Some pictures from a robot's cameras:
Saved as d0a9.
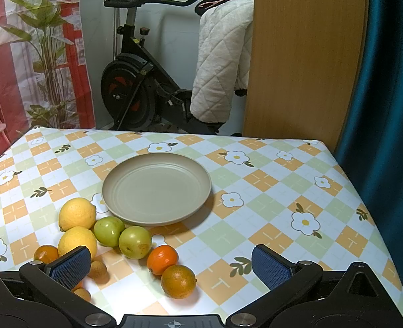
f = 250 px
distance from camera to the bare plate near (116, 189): 0.44m
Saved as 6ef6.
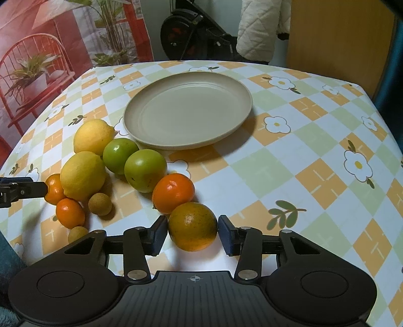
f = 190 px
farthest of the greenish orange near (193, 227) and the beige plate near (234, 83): The beige plate
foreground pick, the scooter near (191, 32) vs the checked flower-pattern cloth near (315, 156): The checked flower-pattern cloth
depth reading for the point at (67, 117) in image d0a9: 1.13m
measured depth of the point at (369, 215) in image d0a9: 0.43m
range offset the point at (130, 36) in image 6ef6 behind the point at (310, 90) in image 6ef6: 0.53m
